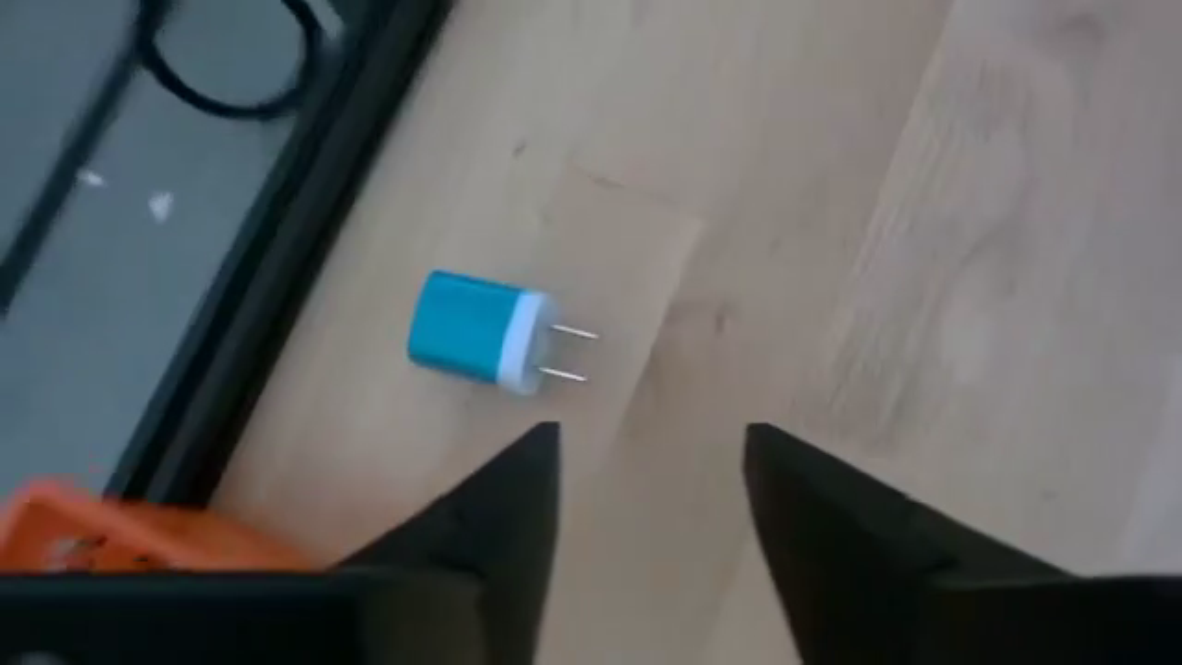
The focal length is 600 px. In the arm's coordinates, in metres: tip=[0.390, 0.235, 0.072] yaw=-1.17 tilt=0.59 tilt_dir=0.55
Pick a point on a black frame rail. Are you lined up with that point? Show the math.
Black frame rail: at (277, 278)
Going straight down, the gripper lands at: (652, 458)
Error right in the image ≈ -0.114 m
Error up in the image ≈ 0.054 m
Image right, in the arm's axes = (cos(yaw), sin(yaw)) = (cos(-1.17), sin(-1.17)) = (0.390, -0.921)
Image up, in the arm's axes = (-sin(yaw), cos(yaw)) = (0.921, 0.390)
Move = error right × image right + error up × image up = -0.114 × (0.390, -0.921) + 0.054 × (0.921, 0.390) = (0.005, 0.126) m
Goal = tip + move = (0.390, 0.235) + (0.005, 0.126) = (0.395, 0.361) m
Distance to move = √(0.005² + 0.126²) = 0.126 m
Lined up (within 0.02 m)? 0.126 ≥ 0.02, so no
